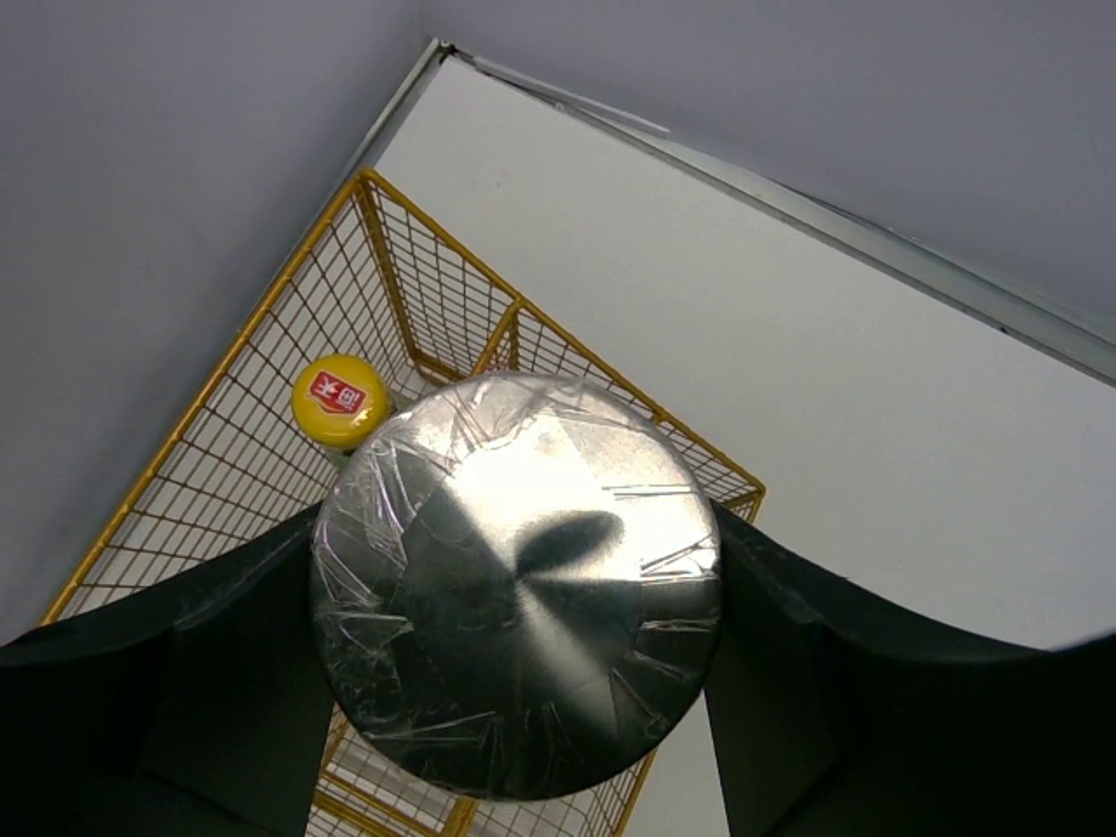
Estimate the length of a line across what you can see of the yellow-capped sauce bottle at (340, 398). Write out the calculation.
Actual size ≈ 3.2 cm
Edge pixels: (306, 433), (372, 368)
Apparent size = sqrt((372 - 306)^2 + (433 - 368)^2) = 93 px
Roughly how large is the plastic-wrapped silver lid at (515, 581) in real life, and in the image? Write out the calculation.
Actual size ≈ 6.8 cm
Edge pixels: (515, 374), (515, 797)
Apparent size = 797 - 374 = 423 px
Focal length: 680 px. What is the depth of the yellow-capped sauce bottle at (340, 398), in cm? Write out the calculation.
Depth = focal length * actual size / apparent size = 680 * 3.2 / 93 = 23.4 cm
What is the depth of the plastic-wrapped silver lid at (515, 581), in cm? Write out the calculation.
Depth = focal length * actual size / apparent size = 680 * 6.8 / 423 = 10.9 cm
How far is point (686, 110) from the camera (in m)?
0.523
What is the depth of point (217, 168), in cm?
40.7
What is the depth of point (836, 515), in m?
0.477
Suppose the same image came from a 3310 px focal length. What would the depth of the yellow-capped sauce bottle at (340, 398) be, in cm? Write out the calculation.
Depth = focal length * actual size / apparent size = 3310 * 3.2 / 93 = 113.9 cm
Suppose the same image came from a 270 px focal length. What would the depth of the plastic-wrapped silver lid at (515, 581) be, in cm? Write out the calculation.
Depth = focal length * actual size / apparent size = 270 * 6.8 / 423 = 4.3 cm
